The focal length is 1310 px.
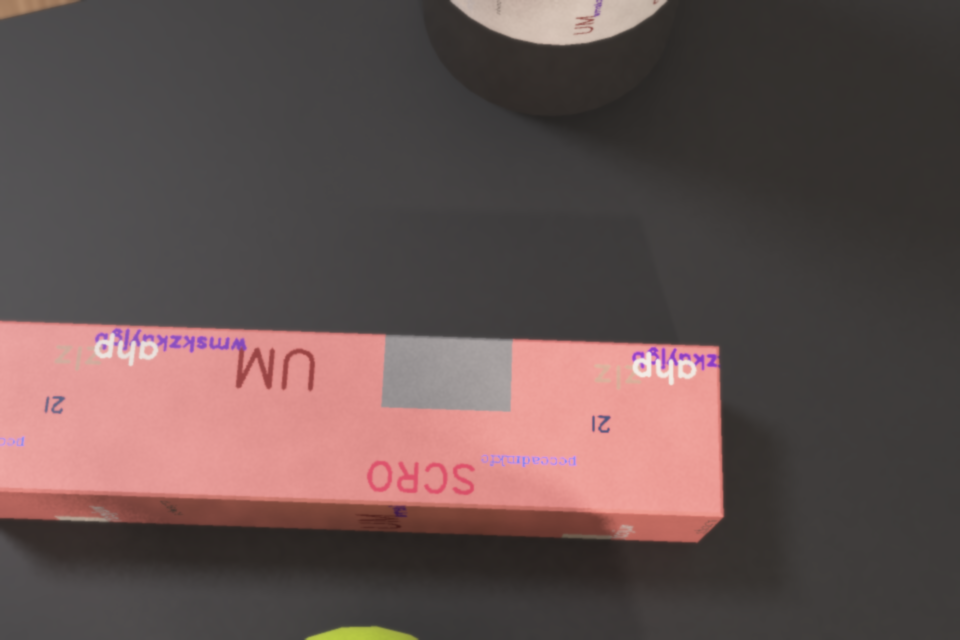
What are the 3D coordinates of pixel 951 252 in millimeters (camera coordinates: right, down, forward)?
(134, -19, 371)

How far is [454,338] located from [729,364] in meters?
0.085

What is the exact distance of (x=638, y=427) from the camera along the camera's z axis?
12.37 inches

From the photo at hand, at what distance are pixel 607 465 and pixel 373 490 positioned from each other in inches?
2.20

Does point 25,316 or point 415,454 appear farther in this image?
point 25,316

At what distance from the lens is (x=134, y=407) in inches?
12.38

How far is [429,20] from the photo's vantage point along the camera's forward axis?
0.379 metres

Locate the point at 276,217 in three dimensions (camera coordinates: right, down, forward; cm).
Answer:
(-5.8, -2.9, 37.2)

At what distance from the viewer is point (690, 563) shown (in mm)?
342

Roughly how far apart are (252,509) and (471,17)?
141 mm

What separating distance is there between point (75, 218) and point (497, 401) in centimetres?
14.0

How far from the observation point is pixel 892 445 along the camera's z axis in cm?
35.3

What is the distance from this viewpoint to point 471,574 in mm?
340

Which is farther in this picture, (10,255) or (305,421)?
(10,255)

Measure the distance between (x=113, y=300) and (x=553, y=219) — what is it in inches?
4.95

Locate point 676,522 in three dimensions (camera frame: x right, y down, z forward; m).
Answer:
(0.048, 0.049, 0.317)

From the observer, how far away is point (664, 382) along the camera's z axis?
31.8 cm

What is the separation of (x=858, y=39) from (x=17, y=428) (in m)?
0.263

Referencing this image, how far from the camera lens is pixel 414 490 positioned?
309mm

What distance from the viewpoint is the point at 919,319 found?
364 millimetres

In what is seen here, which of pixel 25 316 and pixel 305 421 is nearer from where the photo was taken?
pixel 305 421
